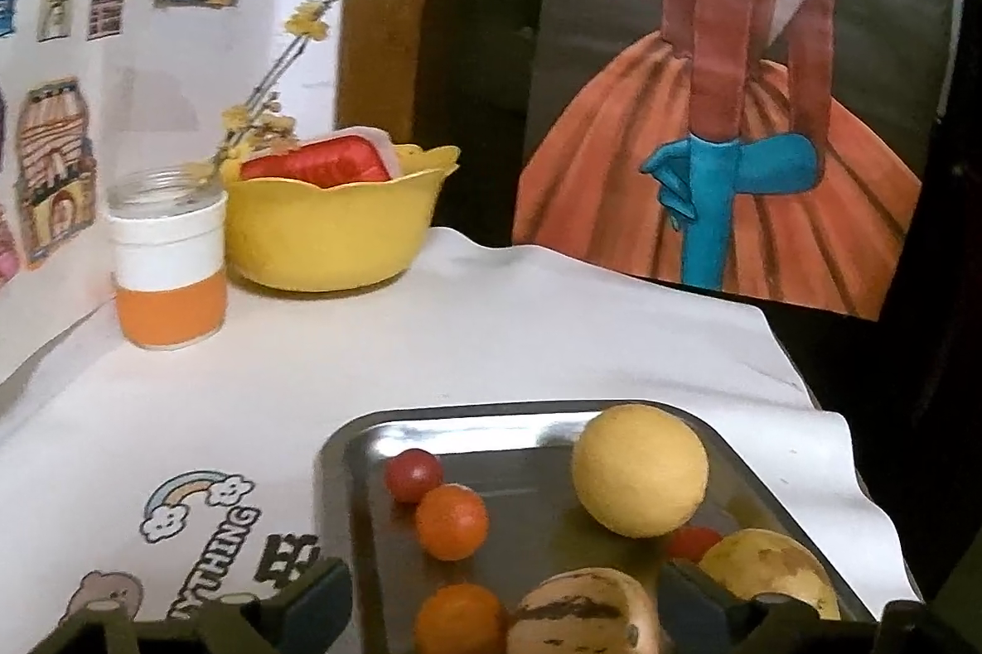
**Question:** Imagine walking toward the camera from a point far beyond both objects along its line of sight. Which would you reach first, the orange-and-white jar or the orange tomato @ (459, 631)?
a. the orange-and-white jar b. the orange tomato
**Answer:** a. the orange-and-white jar

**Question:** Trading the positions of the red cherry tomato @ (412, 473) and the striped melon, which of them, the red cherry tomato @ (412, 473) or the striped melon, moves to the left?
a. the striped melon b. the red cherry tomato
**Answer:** a. the striped melon

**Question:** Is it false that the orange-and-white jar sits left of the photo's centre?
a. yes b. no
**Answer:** b. no

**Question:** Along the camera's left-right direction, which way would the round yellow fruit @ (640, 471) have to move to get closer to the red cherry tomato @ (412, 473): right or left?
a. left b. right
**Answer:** a. left

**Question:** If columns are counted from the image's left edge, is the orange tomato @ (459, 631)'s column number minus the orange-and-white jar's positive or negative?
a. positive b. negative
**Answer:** a. positive

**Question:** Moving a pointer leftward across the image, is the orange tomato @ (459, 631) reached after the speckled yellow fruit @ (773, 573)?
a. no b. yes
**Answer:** b. yes

